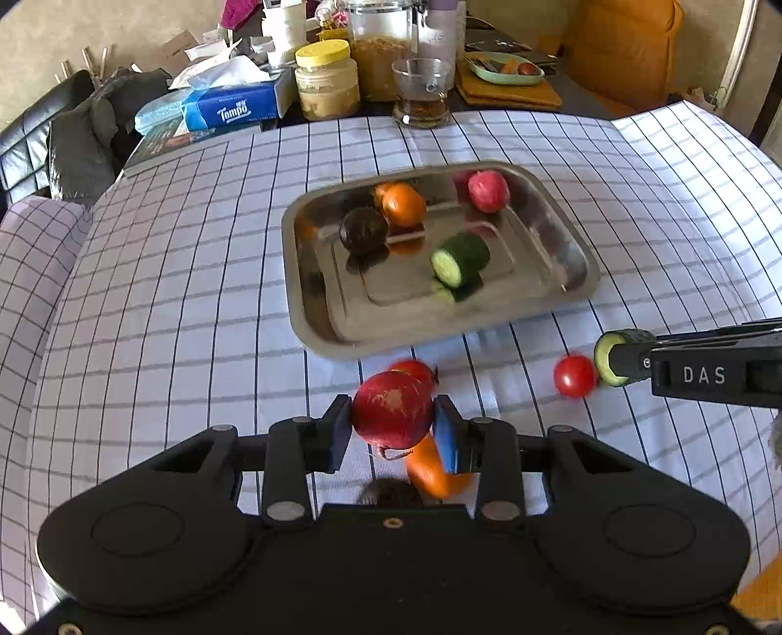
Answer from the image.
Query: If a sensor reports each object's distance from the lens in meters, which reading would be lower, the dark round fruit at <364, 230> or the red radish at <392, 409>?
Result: the red radish
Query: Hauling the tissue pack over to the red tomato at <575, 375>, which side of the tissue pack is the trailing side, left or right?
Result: left
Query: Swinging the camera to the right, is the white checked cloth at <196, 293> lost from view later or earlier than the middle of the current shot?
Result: earlier
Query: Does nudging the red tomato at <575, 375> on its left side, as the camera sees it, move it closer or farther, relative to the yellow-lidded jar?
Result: farther
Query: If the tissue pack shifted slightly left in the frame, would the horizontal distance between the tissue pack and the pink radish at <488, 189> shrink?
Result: no
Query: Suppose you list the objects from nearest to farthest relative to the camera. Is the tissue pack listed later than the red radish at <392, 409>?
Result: yes
